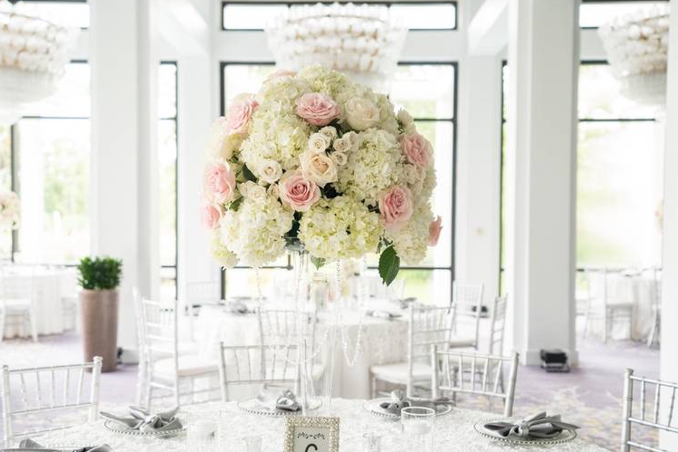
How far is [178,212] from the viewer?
11.6m

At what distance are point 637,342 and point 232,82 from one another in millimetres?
6893

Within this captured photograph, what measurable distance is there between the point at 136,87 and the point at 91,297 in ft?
7.38

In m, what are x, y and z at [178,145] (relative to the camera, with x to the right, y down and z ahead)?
(-2.46, -1.23, 11.43)

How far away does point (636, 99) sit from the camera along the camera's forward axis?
27.8 ft

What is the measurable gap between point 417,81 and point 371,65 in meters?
4.01

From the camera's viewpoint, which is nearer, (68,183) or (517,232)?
(517,232)

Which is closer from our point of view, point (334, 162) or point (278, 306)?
point (334, 162)

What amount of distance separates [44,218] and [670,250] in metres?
9.90

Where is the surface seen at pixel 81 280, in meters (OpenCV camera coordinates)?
(-2.59, 0.55, 7.44)

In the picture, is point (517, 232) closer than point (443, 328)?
No

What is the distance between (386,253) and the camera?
7.44ft

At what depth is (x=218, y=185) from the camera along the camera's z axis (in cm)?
212

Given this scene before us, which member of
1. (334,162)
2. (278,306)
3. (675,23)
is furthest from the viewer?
(278,306)

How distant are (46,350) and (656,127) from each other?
9.39 meters

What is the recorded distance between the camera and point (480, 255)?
11253 millimetres

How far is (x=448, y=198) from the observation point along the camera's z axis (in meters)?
11.7

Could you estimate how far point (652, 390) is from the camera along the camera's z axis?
677cm

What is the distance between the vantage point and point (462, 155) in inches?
446

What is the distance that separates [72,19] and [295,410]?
9.66m

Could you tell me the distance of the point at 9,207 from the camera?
9.27m

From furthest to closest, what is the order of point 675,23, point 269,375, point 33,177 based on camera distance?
1. point 33,177
2. point 269,375
3. point 675,23

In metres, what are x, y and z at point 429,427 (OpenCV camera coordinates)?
(0.25, 0.56, 2.06)
